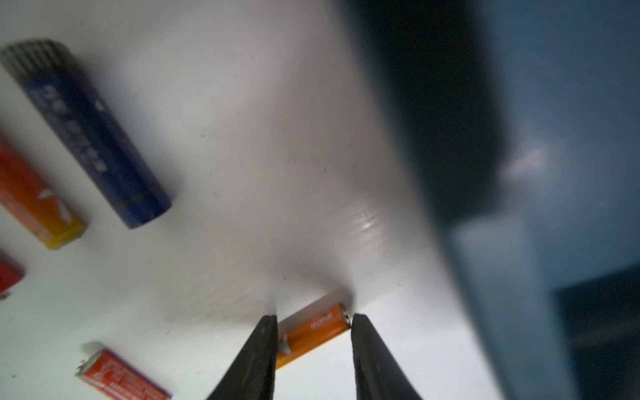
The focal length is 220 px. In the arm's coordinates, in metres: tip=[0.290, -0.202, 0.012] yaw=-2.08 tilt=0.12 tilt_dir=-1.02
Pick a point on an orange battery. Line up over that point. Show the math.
Orange battery: at (311, 331)
Going straight down, the gripper lands at: (317, 324)
Error right in the image ~ -0.003 m
Error up in the image ~ -0.004 m
Image right, in the arm's axes = (cos(yaw), sin(yaw)) = (cos(-2.08), sin(-2.08)) = (-0.487, -0.873)
Image up, in the arm's axes = (-sin(yaw), cos(yaw)) = (0.873, -0.487)
Move = error right * image right + error up * image up = -0.003 * (-0.487, -0.873) + (-0.004) * (0.873, -0.487) = (-0.002, 0.005) m
Target = tip + move = (0.290, -0.202) + (-0.002, 0.005) = (0.288, -0.197) m
Distance to move = sqrt((-0.002)**2 + 0.005**2) = 0.005 m
Lined up already (within 0.02 m)? 0.005 < 0.02, so yes
